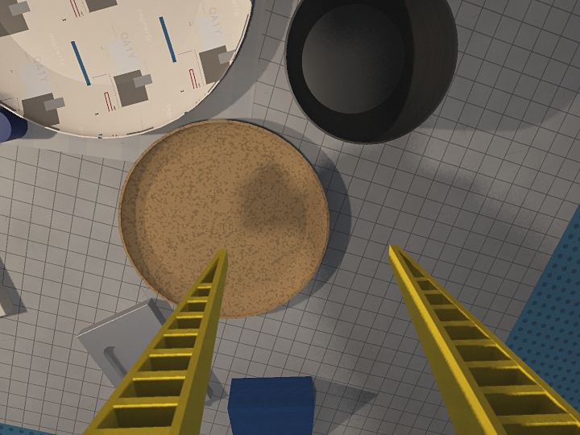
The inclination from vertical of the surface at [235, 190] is 90 degrees.
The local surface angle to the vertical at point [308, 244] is 69 degrees.
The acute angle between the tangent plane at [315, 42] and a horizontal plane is 0 degrees.
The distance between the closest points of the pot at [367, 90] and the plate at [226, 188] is 0.038 m.
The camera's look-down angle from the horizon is 72 degrees.
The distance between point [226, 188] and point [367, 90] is 0.162 m.
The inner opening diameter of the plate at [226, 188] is 0.200 m.
